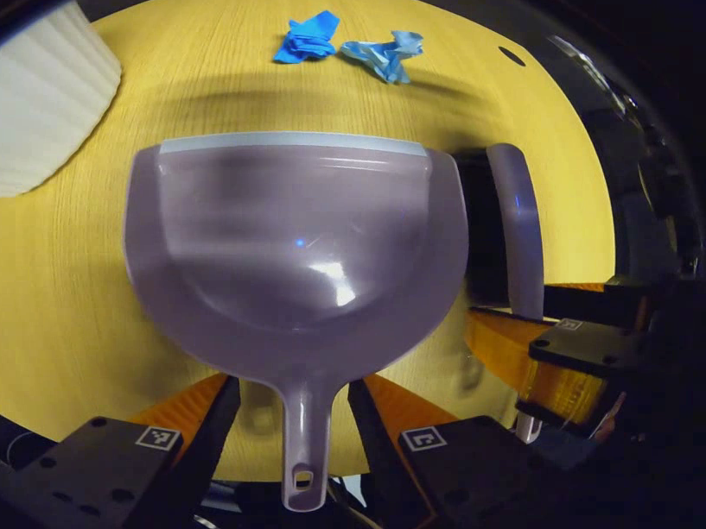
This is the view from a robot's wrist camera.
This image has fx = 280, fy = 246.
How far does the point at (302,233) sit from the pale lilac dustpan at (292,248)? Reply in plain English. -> That's roughly 0.5 inches.
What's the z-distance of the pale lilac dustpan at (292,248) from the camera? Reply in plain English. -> Somewhere near 6.2 inches.
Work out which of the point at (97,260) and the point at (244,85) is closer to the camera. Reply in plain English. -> The point at (97,260) sits closer.
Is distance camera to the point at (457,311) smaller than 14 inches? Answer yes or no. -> yes
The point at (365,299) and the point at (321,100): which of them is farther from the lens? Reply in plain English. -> The point at (321,100) sits farther back.
